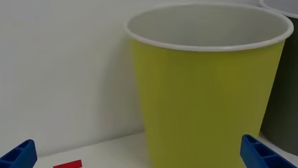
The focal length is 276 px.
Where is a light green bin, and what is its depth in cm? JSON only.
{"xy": [205, 114], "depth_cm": 31.5}
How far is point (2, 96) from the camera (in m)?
0.416
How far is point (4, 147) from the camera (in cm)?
45.0
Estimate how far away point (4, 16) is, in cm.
37.5
